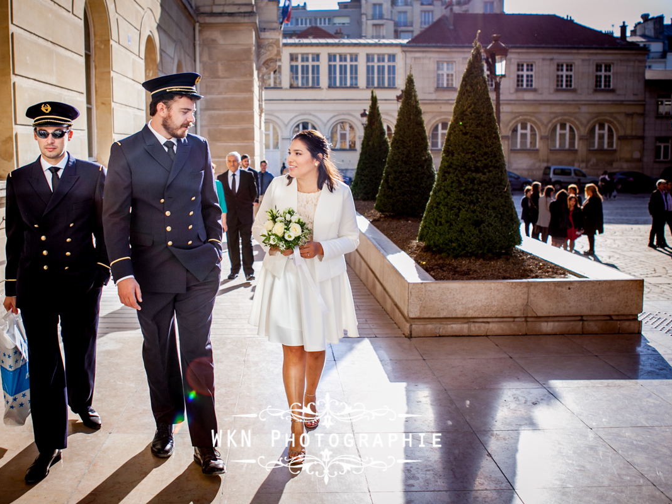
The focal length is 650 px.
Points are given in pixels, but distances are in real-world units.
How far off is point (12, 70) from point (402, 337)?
480cm

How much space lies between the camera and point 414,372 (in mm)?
5718

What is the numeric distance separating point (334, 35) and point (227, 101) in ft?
148

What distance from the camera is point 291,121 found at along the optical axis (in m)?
48.0

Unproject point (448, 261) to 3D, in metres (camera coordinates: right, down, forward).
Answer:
(1.44, 0.12, 8.26)

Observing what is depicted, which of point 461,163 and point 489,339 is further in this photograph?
point 461,163

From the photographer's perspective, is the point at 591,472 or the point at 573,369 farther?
the point at 573,369

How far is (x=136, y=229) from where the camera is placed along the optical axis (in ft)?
12.6

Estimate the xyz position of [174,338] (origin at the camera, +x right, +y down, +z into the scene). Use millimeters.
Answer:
(-1039, 556, 4129)

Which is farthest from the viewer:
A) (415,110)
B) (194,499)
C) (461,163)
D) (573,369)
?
(415,110)

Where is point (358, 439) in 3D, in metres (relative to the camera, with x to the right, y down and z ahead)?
(0.15, 1.26, 4.34)

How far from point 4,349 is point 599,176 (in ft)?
159

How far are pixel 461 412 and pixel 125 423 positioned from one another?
2430 mm

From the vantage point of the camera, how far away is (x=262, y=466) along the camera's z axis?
13.0ft

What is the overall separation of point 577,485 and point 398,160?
10.4m

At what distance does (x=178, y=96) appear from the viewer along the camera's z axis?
3.80m

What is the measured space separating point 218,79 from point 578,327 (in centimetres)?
1274

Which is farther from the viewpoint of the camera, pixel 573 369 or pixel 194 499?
pixel 573 369

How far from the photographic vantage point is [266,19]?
66.7 ft

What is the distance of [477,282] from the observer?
270 inches

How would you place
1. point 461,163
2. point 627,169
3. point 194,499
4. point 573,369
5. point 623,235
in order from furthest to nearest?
1. point 627,169
2. point 623,235
3. point 461,163
4. point 573,369
5. point 194,499

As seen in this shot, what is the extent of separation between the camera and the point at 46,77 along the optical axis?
719 cm

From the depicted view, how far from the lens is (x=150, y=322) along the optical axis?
12.9ft
